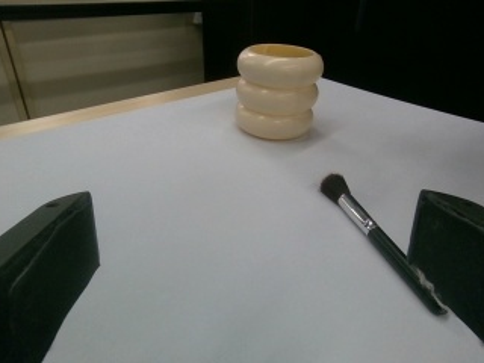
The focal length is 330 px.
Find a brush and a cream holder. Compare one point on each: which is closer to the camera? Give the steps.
Brush: at (333, 188), depth ≈ 30.4 cm
Cream holder: at (280, 68), depth ≈ 36.0 cm
Comparison: 30.4 < 36.0
Closer to the camera: brush
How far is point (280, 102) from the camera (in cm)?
37.9
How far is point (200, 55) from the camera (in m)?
1.885
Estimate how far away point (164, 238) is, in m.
0.257
